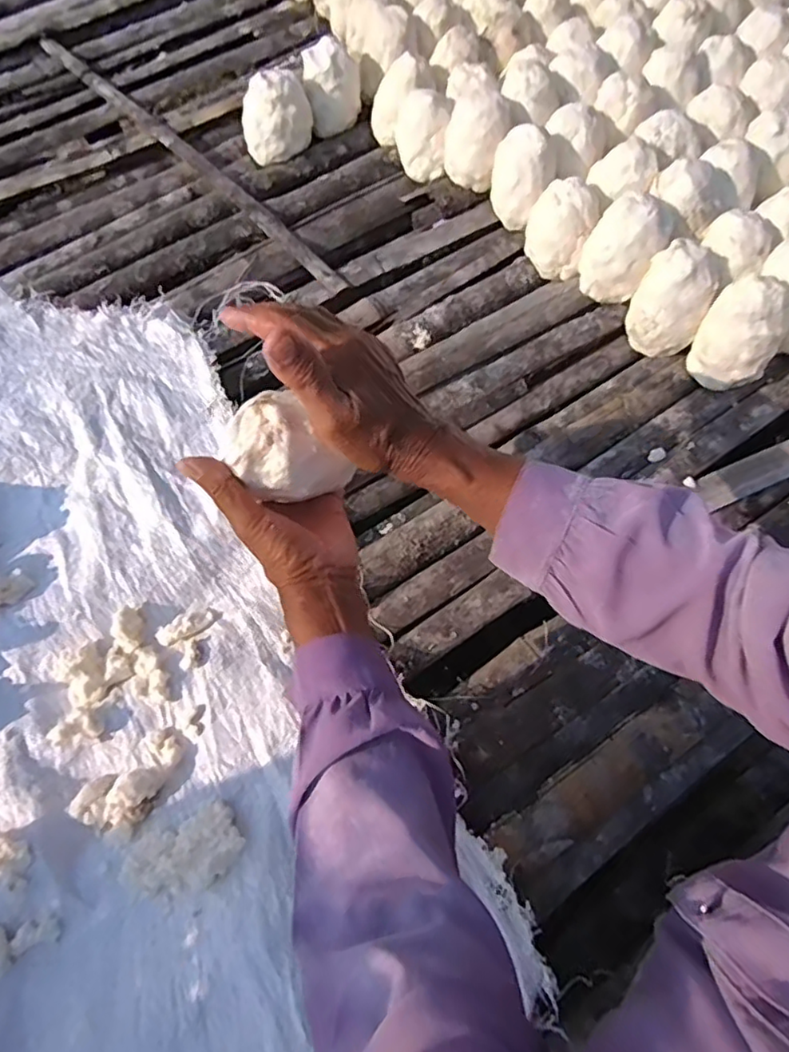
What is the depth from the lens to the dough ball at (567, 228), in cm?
72.3
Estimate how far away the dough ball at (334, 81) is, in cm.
83.6
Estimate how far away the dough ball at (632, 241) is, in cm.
68.6
